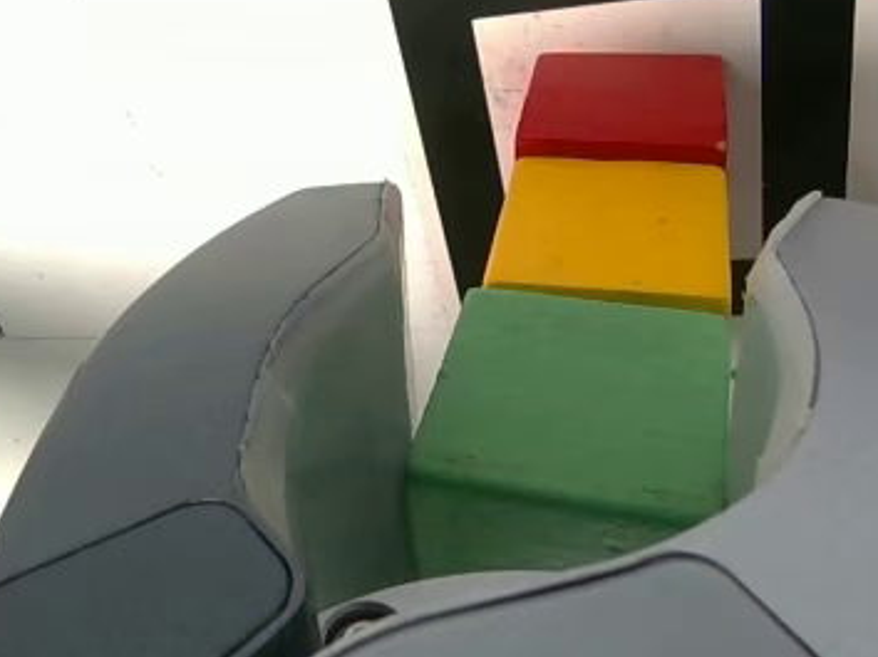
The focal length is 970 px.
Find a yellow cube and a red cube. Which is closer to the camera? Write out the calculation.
Yellow cube: at (589, 229), depth ~ 16.8 cm
Red cube: at (594, 105), depth ~ 19.6 cm
Compare the depths: 16.8 < 19.6
Answer: yellow cube
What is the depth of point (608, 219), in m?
0.169
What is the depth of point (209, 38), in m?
0.236
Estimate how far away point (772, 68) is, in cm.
20.8
